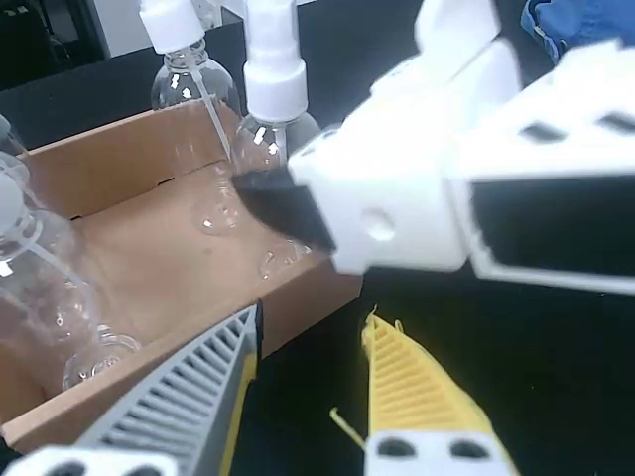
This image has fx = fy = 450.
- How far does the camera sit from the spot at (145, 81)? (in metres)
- 0.433 metres
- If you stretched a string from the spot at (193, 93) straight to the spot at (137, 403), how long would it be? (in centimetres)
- 16.4 centimetres
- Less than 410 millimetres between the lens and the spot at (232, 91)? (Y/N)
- Y
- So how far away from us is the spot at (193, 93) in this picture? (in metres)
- 0.215 metres
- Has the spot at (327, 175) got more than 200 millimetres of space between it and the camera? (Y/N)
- N
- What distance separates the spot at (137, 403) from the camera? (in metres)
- 0.085 metres
